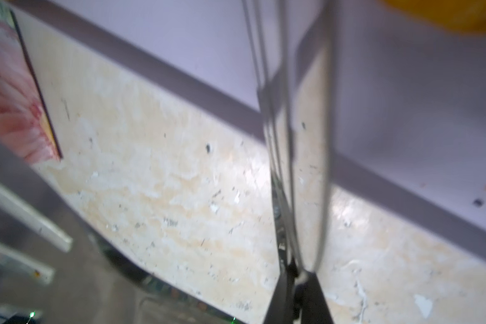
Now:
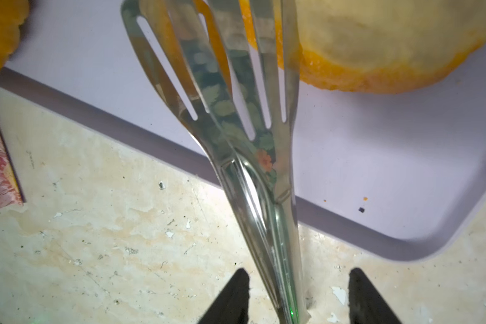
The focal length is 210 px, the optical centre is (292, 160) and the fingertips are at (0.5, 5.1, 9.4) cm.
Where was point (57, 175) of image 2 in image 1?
[93, 130]
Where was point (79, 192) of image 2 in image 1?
[116, 150]
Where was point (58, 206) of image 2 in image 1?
[95, 165]
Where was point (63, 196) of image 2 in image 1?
[99, 154]
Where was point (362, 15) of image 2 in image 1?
out of view
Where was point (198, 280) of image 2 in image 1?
[243, 264]
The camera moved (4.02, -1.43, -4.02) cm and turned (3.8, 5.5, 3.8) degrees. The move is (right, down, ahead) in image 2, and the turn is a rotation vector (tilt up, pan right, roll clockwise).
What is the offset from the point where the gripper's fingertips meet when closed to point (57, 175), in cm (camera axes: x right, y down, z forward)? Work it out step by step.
Match in image 1: (93, 130)
Lens distortion: small, but non-square pixels can throw off triangulation
Depth by eye ≈ 19.4 cm
Right of the camera = (x − centre x) × depth ÷ focal length = (57 − 292) × 19.4 ÷ 210 = -21.7 cm
Down from the camera = (y − centre y) × depth ÷ focal length = (175 − 160) × 19.4 ÷ 210 = 1.4 cm
Offset = (right, down, depth) − fingertips = (-21.7, 1.4, 19.4) − (0.5, 5.1, 9.4) = (-22.2, -3.7, 10.0) cm
Would the fingertips close on that exact spot? no
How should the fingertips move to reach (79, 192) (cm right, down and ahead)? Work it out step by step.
Match in image 1: (116, 150)
Lens distortion: small, but non-square pixels can throw off triangulation
Depth by eye ≈ 19.7 cm
Right of the camera ≈ -20.0 cm
Down from the camera ≈ 2.8 cm
Offset = (right, down, depth) − fingertips = (-20.0, 2.8, 19.7) − (0.5, 5.1, 9.4) = (-20.5, -2.3, 10.3) cm
Would the fingertips close on that exact spot? no
